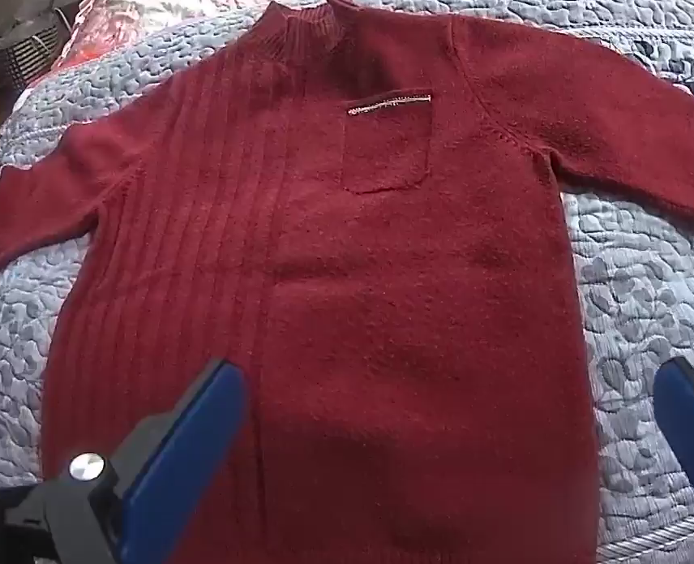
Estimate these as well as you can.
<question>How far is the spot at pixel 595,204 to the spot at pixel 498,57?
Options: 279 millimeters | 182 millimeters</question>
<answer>182 millimeters</answer>
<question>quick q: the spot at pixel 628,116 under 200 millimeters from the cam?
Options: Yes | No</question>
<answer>No</answer>
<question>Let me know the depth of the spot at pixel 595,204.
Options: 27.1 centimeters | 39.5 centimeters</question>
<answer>39.5 centimeters</answer>
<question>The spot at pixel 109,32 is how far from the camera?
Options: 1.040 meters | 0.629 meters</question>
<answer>1.040 meters</answer>
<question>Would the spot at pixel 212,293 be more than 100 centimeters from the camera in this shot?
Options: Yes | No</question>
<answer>No</answer>
